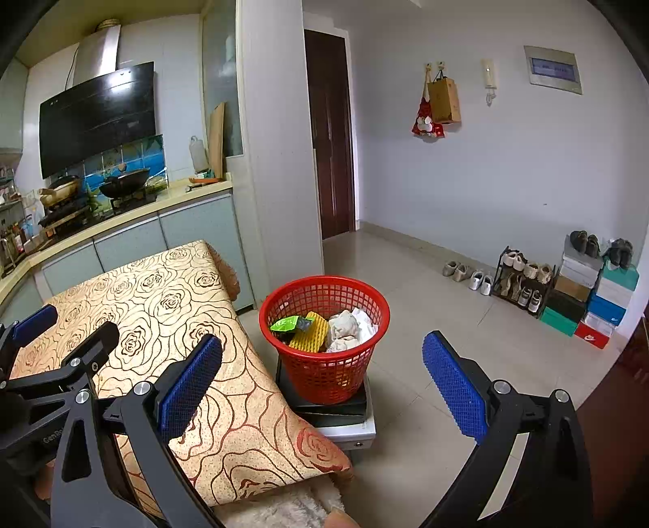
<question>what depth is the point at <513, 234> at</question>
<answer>1323mm</answer>
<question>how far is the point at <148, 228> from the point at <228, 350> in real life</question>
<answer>962mm</answer>
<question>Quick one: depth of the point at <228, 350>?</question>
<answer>311mm</answer>
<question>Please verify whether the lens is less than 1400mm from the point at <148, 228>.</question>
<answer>yes</answer>
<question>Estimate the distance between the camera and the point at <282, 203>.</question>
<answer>1035mm</answer>
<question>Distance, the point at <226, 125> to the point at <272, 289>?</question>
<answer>833mm</answer>
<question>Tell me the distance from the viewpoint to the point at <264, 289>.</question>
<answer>1225mm</answer>
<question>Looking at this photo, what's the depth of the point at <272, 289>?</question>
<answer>1170mm</answer>
